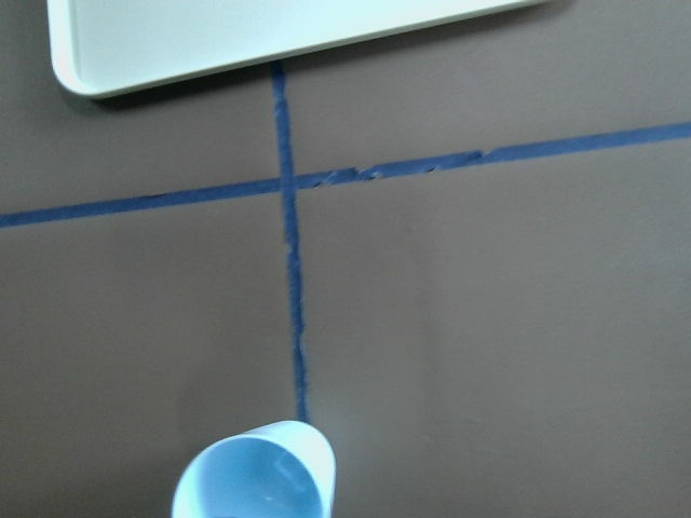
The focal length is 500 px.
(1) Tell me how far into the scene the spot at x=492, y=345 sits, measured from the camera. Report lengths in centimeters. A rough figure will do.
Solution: The camera is 31 cm from the spot at x=492, y=345.
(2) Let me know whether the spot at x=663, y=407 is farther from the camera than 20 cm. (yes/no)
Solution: yes
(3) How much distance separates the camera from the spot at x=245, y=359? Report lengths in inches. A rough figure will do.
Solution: Its depth is about 13 in.
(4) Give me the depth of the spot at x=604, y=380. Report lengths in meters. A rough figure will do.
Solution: That's 0.30 m.
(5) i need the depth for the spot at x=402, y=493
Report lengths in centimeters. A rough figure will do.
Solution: Roughly 31 cm.
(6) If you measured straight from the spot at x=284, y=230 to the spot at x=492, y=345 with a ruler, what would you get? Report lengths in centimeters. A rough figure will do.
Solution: Just about 15 cm.
